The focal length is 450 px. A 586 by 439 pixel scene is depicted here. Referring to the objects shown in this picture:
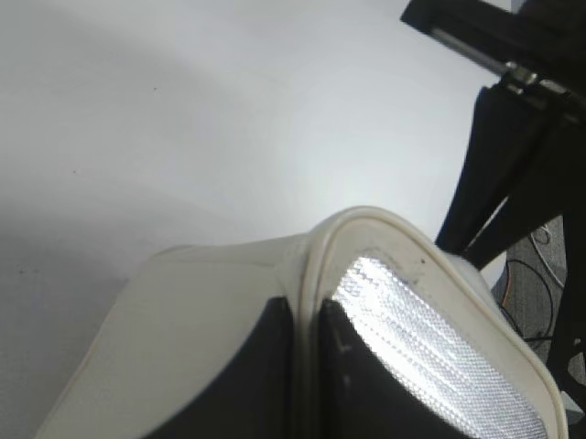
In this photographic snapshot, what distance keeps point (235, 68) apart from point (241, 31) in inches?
1.37

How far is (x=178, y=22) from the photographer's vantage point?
1.055 feet

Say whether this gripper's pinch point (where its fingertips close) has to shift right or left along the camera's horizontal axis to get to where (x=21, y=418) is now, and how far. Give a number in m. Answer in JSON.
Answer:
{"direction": "left", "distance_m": 0.130}

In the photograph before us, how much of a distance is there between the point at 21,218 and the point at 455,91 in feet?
1.27

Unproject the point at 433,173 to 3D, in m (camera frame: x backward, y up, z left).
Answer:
(-0.394, 0.027, -0.123)

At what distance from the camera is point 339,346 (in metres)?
0.09

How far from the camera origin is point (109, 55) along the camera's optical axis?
0.952 ft

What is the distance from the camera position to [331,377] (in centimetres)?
8.1

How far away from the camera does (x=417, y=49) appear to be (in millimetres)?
440

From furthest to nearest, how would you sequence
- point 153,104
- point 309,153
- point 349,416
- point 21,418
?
point 309,153 → point 153,104 → point 21,418 → point 349,416

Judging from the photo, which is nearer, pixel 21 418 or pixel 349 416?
pixel 349 416

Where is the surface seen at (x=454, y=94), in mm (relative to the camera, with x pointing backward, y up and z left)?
(-444, 108, -158)

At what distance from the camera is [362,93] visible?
0.39 m

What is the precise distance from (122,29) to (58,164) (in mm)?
105

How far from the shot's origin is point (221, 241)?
0.28 metres

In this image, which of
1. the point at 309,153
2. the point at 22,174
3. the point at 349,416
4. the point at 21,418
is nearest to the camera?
the point at 349,416

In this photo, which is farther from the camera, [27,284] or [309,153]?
[309,153]

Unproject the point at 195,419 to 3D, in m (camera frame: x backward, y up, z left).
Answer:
(-0.066, -0.031, 0.014)

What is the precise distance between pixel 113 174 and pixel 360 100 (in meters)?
0.21

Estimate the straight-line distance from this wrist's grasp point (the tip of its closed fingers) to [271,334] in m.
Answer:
0.03

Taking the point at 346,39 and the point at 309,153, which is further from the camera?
the point at 346,39

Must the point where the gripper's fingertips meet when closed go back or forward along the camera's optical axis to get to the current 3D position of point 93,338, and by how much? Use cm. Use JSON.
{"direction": "forward", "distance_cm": 11.6}

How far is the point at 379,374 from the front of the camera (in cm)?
8.1

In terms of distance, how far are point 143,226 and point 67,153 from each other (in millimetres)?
59

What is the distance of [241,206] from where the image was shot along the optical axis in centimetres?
29.8

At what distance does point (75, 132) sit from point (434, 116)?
30.4cm

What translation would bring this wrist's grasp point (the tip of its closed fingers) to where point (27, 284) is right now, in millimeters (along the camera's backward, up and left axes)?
(-110, -5, 137)
